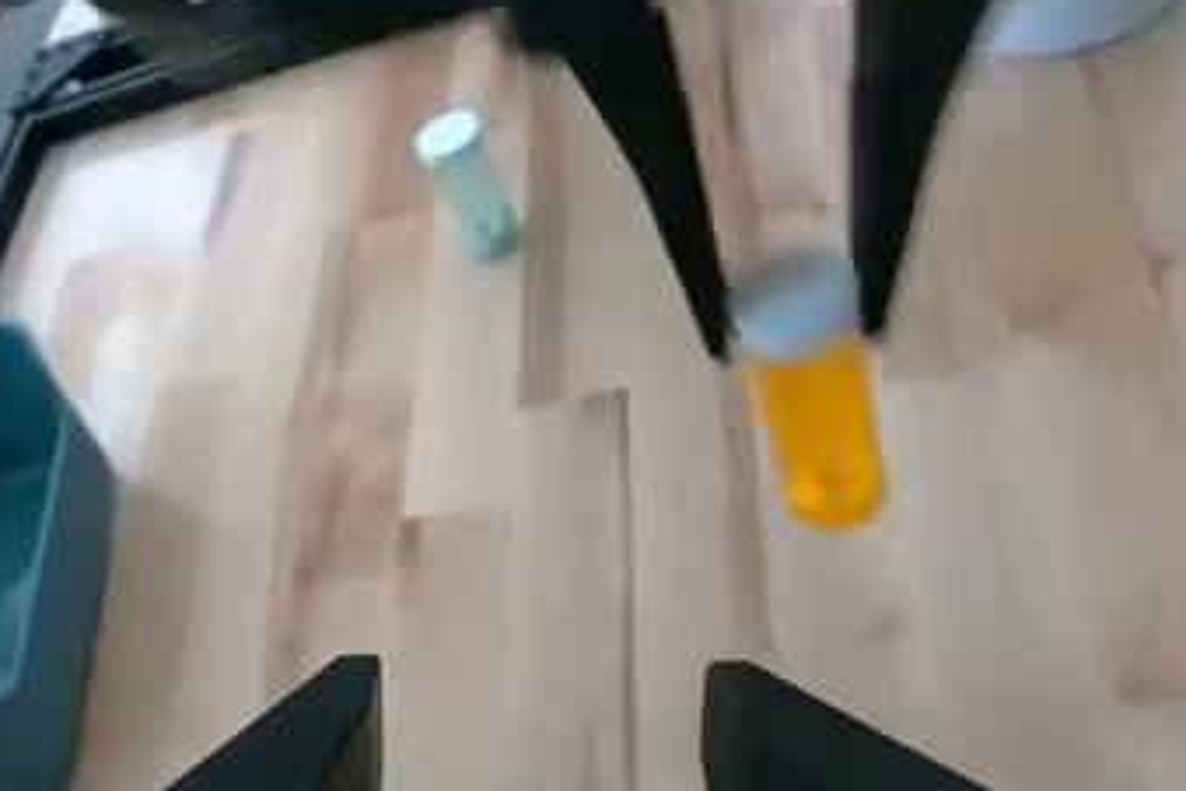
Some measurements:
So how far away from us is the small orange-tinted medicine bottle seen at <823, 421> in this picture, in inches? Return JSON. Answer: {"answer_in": 9.3}
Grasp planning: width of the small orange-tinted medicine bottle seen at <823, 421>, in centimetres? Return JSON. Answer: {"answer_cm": 2.4}
